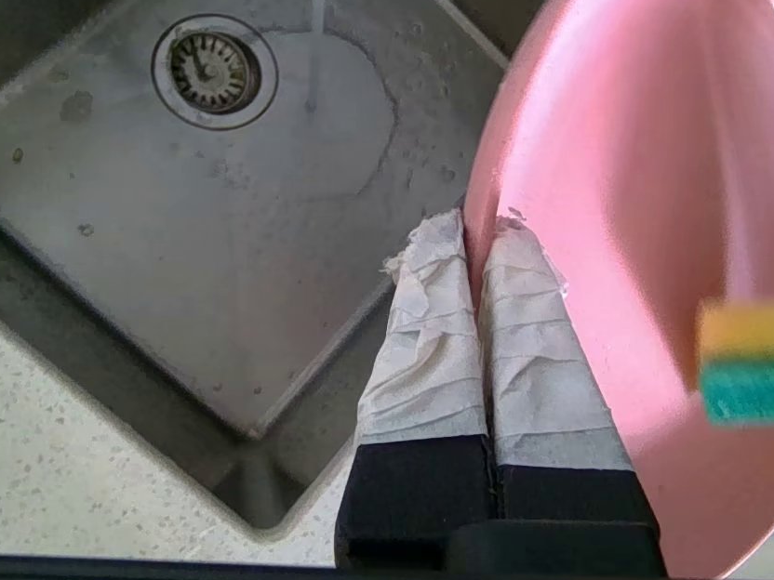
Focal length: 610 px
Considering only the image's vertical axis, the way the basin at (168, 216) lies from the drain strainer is down.
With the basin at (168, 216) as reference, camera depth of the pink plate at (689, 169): closer.
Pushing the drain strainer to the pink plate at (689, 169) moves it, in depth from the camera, closer
